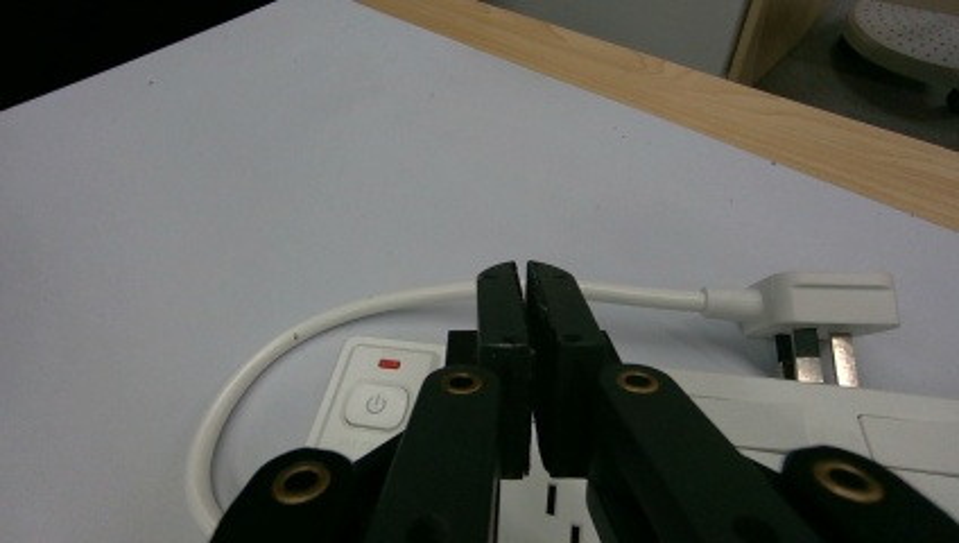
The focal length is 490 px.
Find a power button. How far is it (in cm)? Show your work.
Location: (378, 401)
Edges: (373, 428), (380, 386)
Size in the image = √((380 - 373)² + (428 - 386)²) = 43 px
Actual size ≈ 1.2 cm
Depth = focal length × actual size / size in the image = 490 × 1.2 / 43 = 13.7 cm
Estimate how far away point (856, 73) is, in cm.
139.2
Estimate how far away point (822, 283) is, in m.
0.148
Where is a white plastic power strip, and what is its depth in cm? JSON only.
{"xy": [776, 417], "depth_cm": 13.3}
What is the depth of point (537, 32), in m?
0.392
